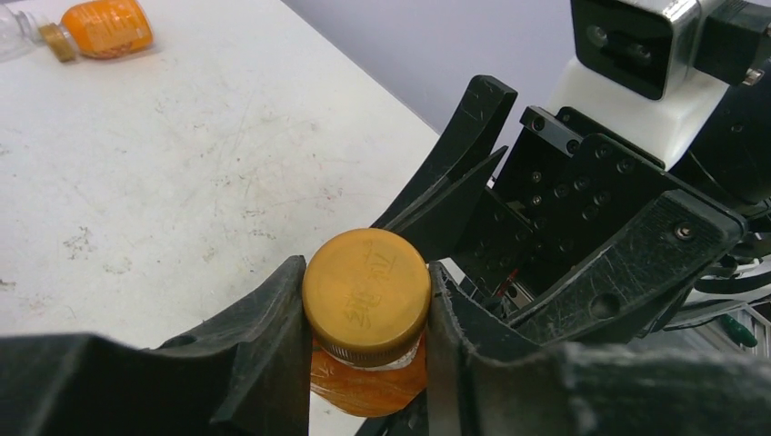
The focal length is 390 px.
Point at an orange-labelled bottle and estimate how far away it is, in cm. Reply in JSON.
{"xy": [365, 282], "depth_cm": 11.4}
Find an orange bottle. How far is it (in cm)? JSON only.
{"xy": [103, 31], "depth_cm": 49.3}
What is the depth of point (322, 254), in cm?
11.8
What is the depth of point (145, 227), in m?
0.438
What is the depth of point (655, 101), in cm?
14.8
